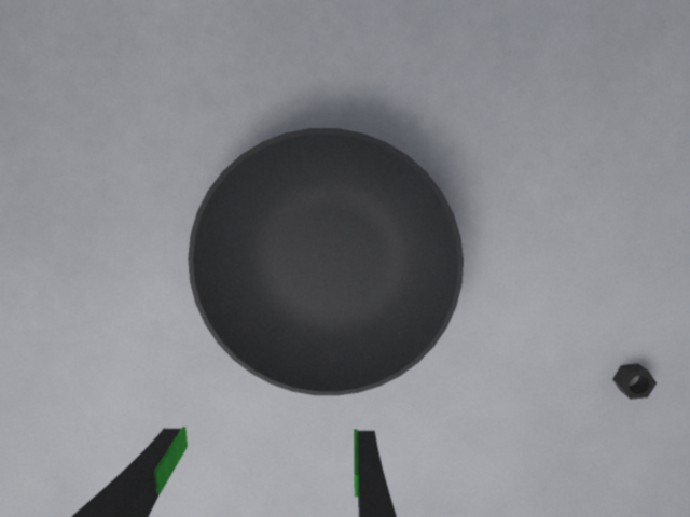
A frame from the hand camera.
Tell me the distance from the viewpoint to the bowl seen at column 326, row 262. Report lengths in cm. 25.9 centimetres.
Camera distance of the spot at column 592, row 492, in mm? 293 millimetres.
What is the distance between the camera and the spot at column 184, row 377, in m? 0.283 metres.
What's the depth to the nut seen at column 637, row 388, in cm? 27.1 centimetres.
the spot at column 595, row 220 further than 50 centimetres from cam Nope.
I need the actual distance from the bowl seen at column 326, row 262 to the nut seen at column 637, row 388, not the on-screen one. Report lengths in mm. 220 millimetres.
